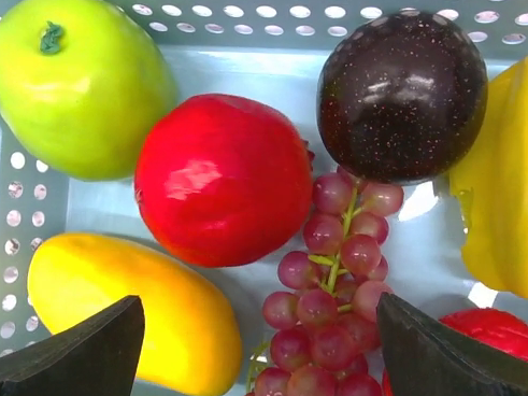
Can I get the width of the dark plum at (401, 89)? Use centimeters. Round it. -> 6 centimeters
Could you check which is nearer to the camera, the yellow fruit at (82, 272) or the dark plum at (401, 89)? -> the dark plum
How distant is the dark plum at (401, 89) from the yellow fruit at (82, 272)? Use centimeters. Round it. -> 15 centimeters
